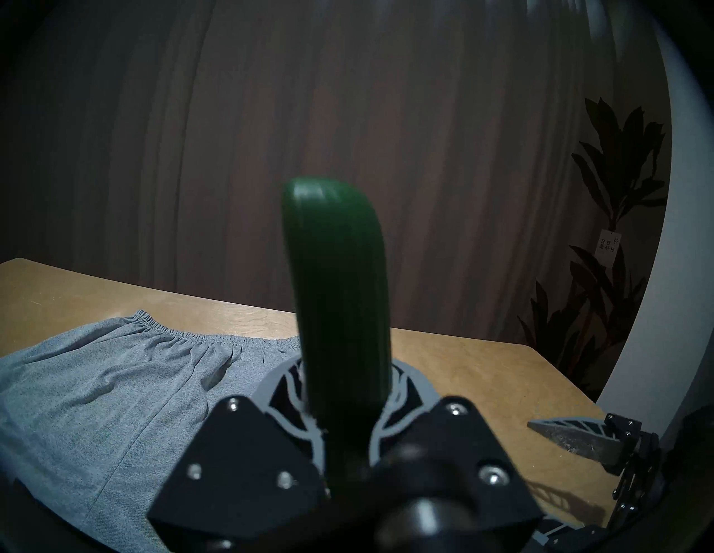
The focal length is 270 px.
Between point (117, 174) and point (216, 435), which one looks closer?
point (216, 435)

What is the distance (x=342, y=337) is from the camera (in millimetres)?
76

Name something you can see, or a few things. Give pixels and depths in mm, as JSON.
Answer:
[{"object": "cucumber", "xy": [339, 302], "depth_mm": 74}, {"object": "pants", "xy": [96, 386], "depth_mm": 218}]

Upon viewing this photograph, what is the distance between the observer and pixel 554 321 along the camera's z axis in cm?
98.4

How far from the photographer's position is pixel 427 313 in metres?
1.183

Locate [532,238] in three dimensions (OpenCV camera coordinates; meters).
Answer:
(0.764, -0.156, 1.085)

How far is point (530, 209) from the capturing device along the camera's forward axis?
41.39 inches

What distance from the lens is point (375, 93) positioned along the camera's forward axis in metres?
0.953

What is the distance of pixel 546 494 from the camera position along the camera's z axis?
204 mm

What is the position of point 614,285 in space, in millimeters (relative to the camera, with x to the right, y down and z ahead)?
(903, 34, 791)

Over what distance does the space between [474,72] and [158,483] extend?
4.413 ft

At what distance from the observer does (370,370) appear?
0.264 feet

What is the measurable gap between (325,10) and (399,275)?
3.600 ft

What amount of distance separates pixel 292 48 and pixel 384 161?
561 millimetres

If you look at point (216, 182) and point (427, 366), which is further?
point (216, 182)

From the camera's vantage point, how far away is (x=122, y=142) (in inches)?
36.43

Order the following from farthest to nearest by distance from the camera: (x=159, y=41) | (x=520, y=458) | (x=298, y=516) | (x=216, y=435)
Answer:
1. (x=159, y=41)
2. (x=520, y=458)
3. (x=216, y=435)
4. (x=298, y=516)

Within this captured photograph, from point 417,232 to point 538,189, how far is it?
0.536 meters
